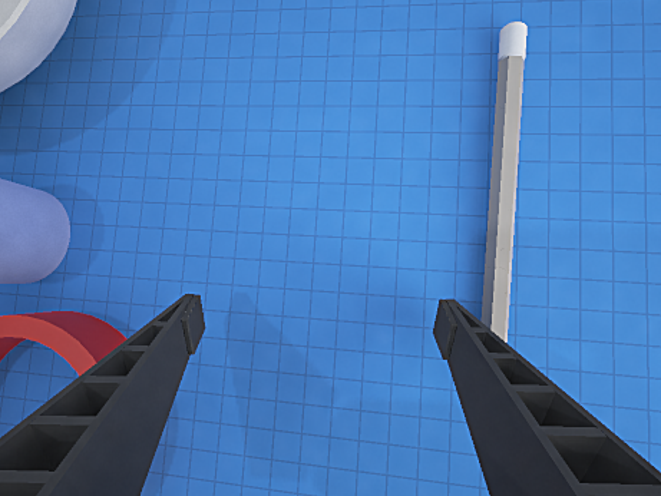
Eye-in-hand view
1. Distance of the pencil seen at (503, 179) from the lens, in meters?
about 0.138m
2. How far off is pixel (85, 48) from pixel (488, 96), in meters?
about 0.183m
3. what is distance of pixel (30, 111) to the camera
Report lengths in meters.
about 0.171m
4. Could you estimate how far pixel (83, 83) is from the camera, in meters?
about 0.169m
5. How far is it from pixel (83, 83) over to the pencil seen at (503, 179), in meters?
about 0.189m
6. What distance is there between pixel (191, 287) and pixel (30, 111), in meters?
about 0.117m
